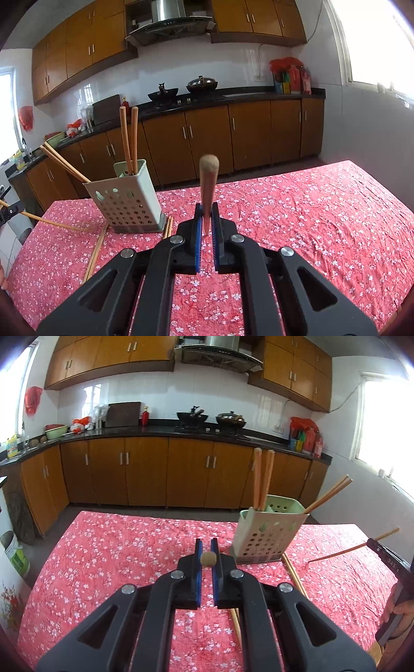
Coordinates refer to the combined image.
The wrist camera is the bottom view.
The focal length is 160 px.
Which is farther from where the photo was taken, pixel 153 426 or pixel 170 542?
pixel 153 426

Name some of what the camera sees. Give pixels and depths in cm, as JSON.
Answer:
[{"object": "red floral tablecloth", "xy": [116, 558], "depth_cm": 28.3}, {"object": "pale green perforated utensil holder", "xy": [268, 535], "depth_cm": 29.0}, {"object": "bamboo chopstick", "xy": [208, 560], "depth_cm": 8.8}]

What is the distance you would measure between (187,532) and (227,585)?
0.33 meters

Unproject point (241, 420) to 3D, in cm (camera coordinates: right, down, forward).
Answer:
(34.5, -83.3, 139.0)

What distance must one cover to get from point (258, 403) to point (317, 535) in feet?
6.01

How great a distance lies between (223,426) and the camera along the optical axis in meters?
1.45

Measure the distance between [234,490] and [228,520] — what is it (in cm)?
30.1

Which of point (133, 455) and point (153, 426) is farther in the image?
point (153, 426)

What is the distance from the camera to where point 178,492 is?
1488 mm

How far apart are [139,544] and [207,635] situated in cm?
24.0

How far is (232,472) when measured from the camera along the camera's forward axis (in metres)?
1.46

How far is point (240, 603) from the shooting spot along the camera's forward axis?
6.3 centimetres

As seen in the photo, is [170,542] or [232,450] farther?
[232,450]

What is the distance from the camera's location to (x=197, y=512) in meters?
1.64

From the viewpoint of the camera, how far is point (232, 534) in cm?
41.3

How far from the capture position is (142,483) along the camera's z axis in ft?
4.49

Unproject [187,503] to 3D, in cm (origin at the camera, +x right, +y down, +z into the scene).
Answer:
(-18.1, -2.0, 156.5)

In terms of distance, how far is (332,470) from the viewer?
1518 millimetres
